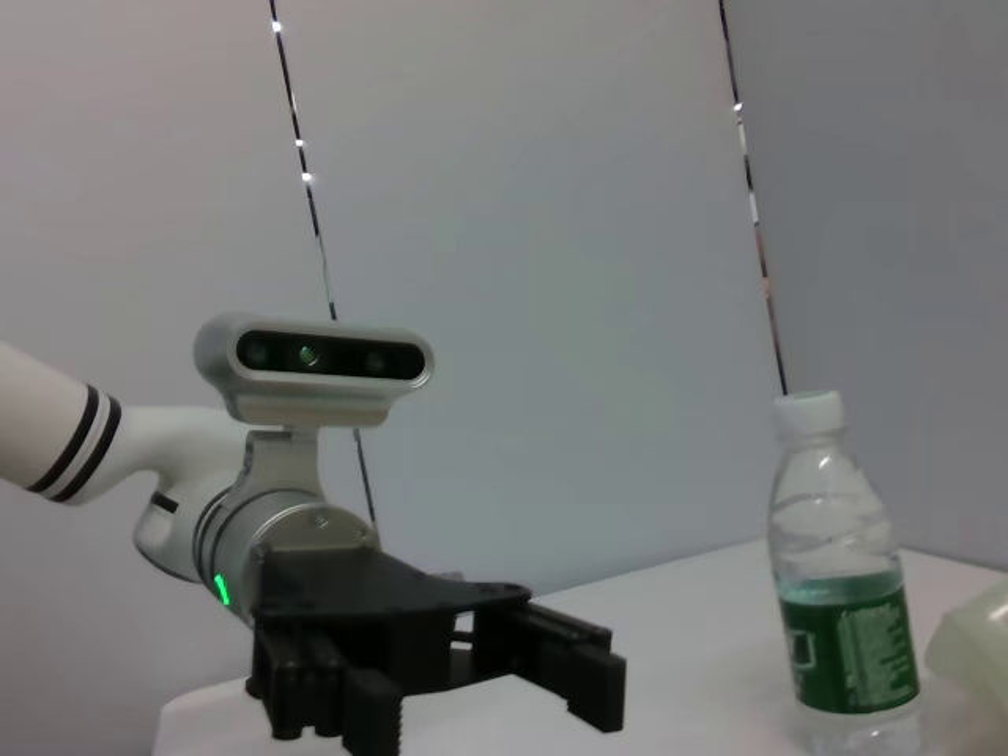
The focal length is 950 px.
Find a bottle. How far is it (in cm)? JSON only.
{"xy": [838, 574], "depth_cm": 45.3}
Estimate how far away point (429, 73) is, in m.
0.829
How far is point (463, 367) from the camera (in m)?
0.849
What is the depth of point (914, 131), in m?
0.708
